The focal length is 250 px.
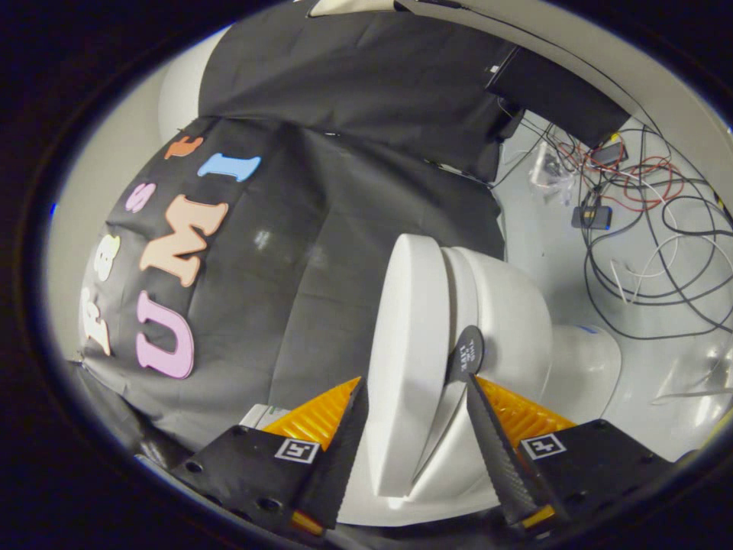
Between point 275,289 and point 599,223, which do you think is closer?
point 599,223

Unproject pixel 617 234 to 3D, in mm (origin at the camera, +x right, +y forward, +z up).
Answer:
(487, 303, 104)

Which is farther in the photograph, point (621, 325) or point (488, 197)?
point (488, 197)

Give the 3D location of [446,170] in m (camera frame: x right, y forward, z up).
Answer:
(0.332, 0.990, 0.542)

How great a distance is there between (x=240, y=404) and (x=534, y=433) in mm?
856

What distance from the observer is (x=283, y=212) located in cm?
87.2

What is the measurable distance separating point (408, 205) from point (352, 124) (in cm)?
50.8

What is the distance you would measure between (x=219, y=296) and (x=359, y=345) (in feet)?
1.67

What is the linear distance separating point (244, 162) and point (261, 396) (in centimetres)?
103.0

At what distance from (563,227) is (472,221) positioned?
452 mm

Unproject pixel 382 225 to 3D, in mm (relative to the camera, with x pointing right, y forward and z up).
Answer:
(56, 915, 210)

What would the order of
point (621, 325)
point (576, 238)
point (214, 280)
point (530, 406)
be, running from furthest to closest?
point (214, 280) → point (576, 238) → point (621, 325) → point (530, 406)

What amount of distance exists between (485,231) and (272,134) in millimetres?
1110

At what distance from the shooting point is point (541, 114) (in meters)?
0.36

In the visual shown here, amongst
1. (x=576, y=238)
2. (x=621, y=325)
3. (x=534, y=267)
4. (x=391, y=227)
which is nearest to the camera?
(x=621, y=325)

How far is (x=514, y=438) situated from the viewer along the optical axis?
0.07 metres

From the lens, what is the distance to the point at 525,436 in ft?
0.21

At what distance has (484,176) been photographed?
1.01 m

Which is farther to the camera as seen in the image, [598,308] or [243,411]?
[243,411]

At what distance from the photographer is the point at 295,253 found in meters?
0.84

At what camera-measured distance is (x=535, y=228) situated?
629 mm

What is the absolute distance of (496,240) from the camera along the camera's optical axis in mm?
912

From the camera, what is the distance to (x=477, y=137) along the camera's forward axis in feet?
2.94
